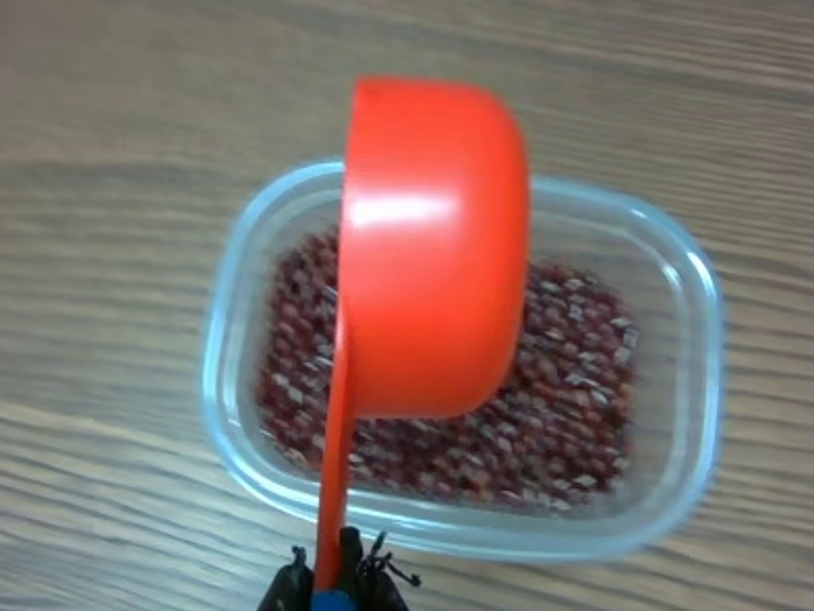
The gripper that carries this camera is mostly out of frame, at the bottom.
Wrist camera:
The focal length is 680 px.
L/R offset from the jaws to the bowl at (599, 228) - right by 8.1 cm
the orange scoop at (433, 201) L-R distance from jaws - right by 1.2 cm
the orange scoop at (433, 201) forward offset from the jaw tips along the gripper's axis - 2.8 cm
